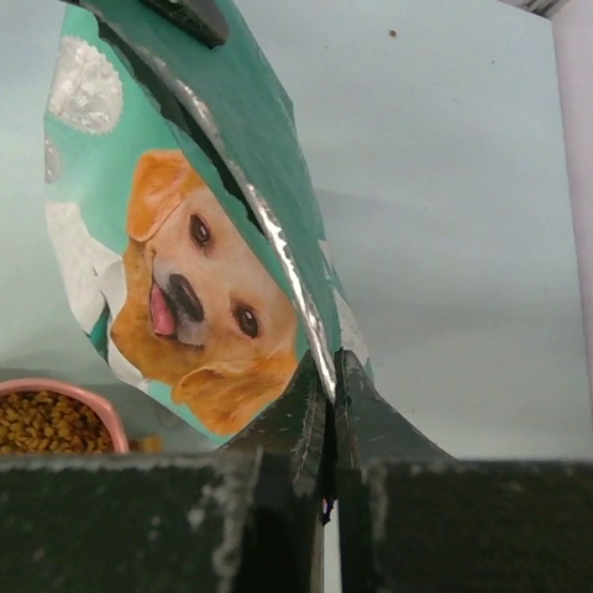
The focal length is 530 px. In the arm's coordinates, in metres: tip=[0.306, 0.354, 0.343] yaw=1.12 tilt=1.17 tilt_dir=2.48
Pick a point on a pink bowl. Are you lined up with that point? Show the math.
Pink bowl: at (19, 386)
Spot straight below the gripper: (267, 377)
Gap right in the picture ~ -0.099 m
Gap up in the picture ~ 0.009 m
Picture right, in the arm's axes = (cos(yaw), sin(yaw)) = (cos(1.12), sin(1.12)) = (0.436, 0.900)
Picture up, in the arm's axes = (-sin(yaw), cos(yaw)) = (-0.900, 0.436)
Move = gap right * picture right + gap up * picture up = -0.099 * (0.436, 0.900) + 0.009 * (-0.900, 0.436) = (-0.051, -0.085) m
Target = tip + move = (0.306, 0.354) + (-0.051, -0.085) = (0.255, 0.269) m
Length of the move = sqrt((-0.051)**2 + (-0.085)**2) = 0.099 m
Lined up (within 0.02 m)? 0.099 >= 0.02, so no
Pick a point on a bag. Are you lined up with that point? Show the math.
Bag: at (204, 289)
Spot straight below the gripper: (267, 377)
Gap right in the picture ~ -0.022 m
Gap up in the picture ~ 0.035 m
Picture right, in the arm's axes = (cos(yaw), sin(yaw)) = (cos(1.12), sin(1.12)) = (0.436, 0.900)
Picture up, in the arm's axes = (-sin(yaw), cos(yaw)) = (-0.900, 0.436)
Move = gap right * picture right + gap up * picture up = -0.022 * (0.436, 0.900) + 0.035 * (-0.900, 0.436) = (-0.041, -0.005) m
Target = tip + move = (0.306, 0.354) + (-0.041, -0.005) = (0.265, 0.349) m
Length of the move = sqrt((-0.041)**2 + (-0.005)**2) = 0.041 m
Lined up (within 0.02 m)? 0.041 >= 0.02, so no
